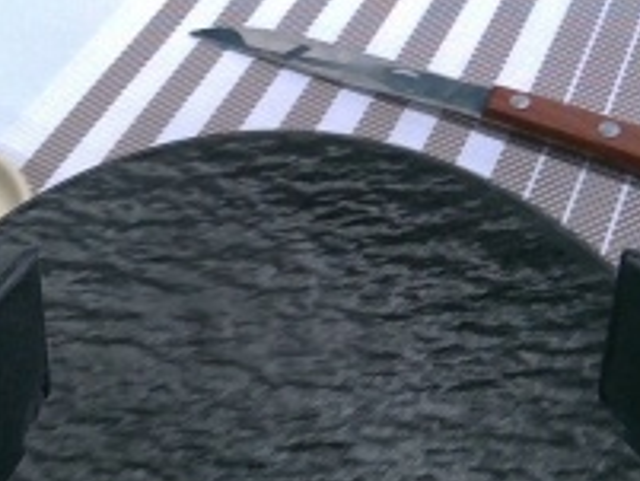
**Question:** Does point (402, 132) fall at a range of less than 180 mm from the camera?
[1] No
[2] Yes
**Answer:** 1

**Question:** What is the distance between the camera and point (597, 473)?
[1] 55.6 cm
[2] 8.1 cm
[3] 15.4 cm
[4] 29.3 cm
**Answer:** 3

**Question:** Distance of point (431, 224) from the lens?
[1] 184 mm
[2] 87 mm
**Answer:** 1

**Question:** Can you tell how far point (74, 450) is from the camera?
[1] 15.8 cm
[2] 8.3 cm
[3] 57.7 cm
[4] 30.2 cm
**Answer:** 1

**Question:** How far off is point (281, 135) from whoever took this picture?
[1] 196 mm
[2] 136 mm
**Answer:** 1

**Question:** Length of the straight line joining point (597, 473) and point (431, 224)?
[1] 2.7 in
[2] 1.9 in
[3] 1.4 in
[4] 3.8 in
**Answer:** 1

